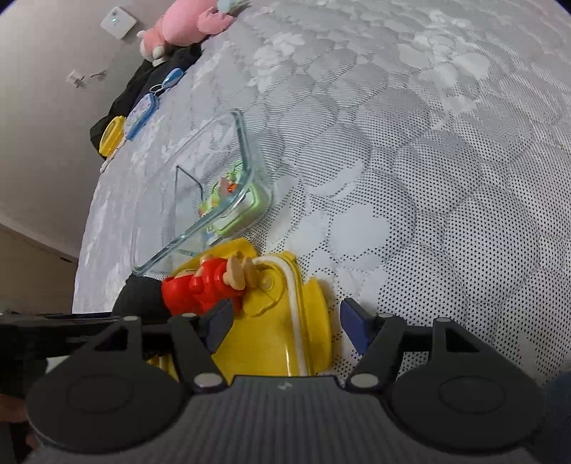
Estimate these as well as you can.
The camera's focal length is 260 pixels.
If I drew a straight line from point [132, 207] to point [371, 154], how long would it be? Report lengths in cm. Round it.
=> ~45 cm
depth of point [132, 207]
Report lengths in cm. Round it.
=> About 46 cm from the camera.
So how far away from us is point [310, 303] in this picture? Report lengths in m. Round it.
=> It's about 0.18 m away.
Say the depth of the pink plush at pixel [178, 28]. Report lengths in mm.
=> About 681 mm.
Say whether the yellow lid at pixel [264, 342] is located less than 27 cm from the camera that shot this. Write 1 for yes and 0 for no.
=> 1
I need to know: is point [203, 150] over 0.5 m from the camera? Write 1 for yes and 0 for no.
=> 0
